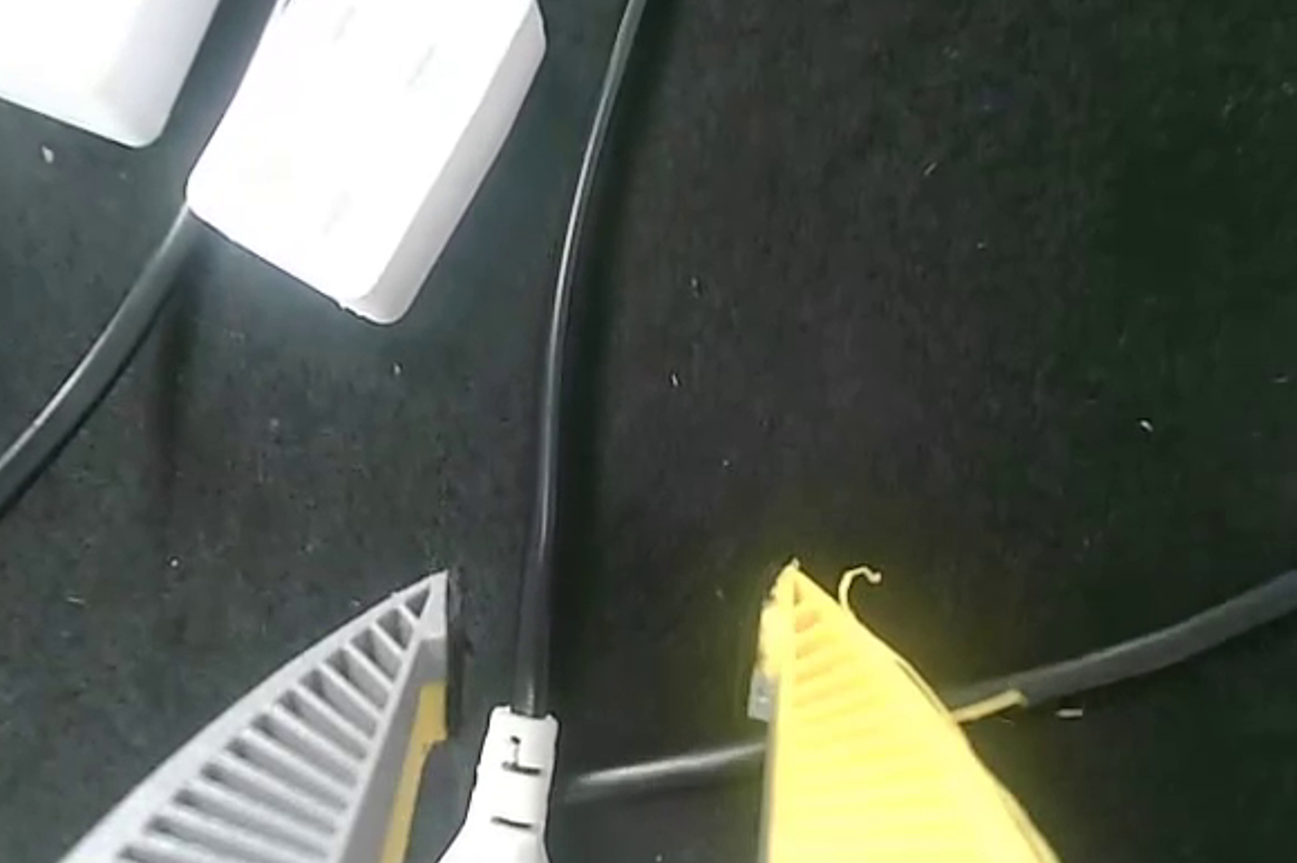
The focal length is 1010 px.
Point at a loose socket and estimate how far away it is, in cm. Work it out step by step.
Location: (370, 128)
Endpoints: (269, 28), (496, 158)
Apparent size = √((496 - 269)² + (158 - 28)²) = 262 px
True size ≈ 3.3 cm
Distance = focal length · true size / apparent size = 1010 · 3.3 / 262 = 12.7 cm
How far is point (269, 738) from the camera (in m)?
0.092
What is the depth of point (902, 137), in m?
0.147
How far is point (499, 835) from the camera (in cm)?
12.3
